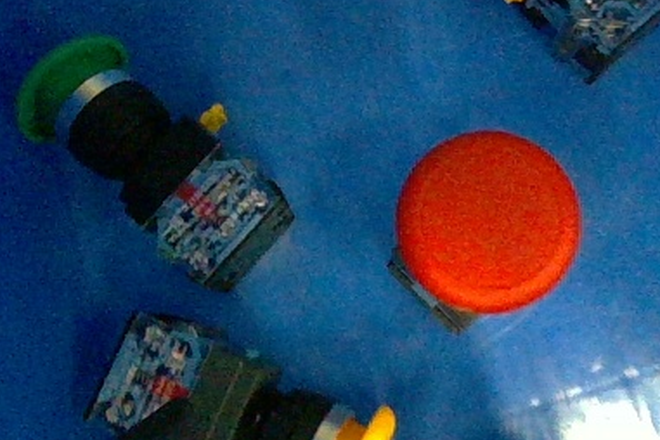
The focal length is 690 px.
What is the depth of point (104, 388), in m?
0.182
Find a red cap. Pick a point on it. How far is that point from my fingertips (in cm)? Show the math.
Where the fingertips would meet: at (475, 427), depth: about 10.2 cm
Red cap: at (487, 210), depth: about 13.8 cm
Ahead = object depth - fingertip depth = 13.8 - 10.2 = 3.6 cm
Right of the fingertips: about 0.6 cm
Down from the fingertips: about -3.5 cm
Straight-line distance = sqrt(ahead^2 + right^2 + down^2) = sqrt(3.6^2 + 0.6^2 + (-3.5)^2) = 5.1 cm
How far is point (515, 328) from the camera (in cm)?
20.7
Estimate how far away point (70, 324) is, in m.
0.205
